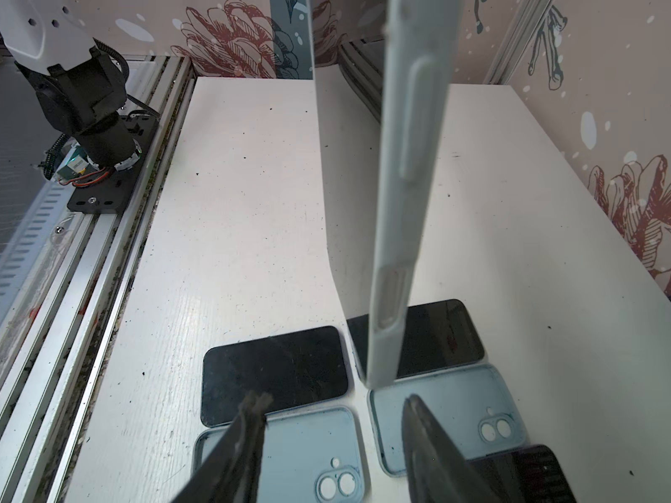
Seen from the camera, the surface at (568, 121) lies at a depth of 54 centimeters.
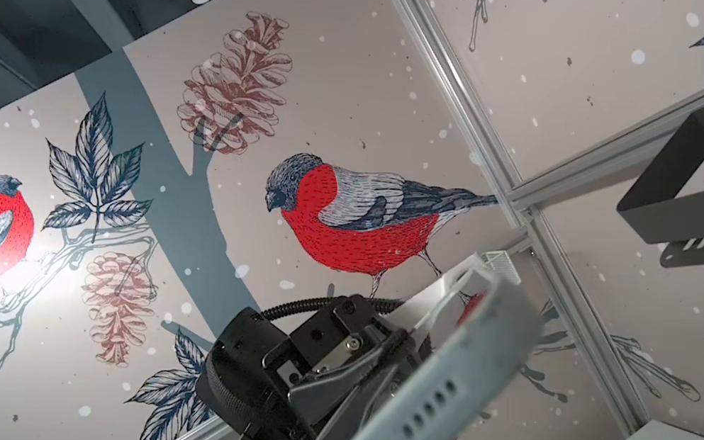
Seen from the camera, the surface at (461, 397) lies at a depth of 7 centimeters.
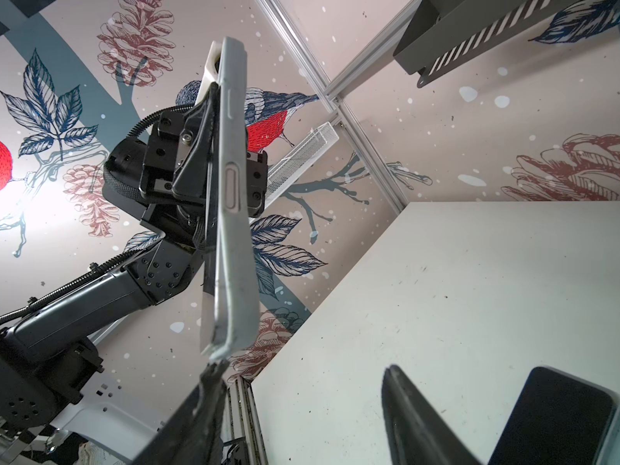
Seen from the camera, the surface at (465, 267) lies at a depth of 53 centimeters.
